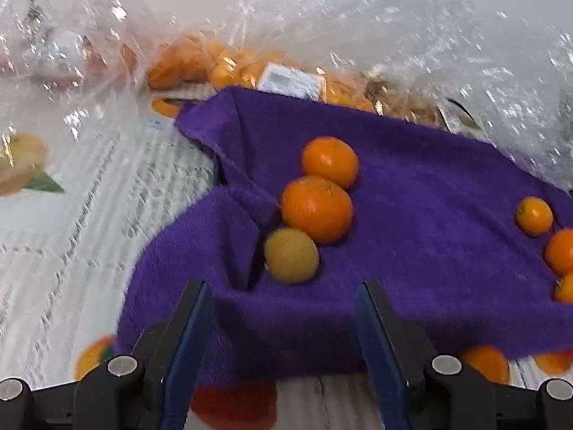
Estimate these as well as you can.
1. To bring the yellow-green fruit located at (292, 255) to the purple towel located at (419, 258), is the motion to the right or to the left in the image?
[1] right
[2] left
1
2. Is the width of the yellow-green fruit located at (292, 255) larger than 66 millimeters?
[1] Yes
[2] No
2
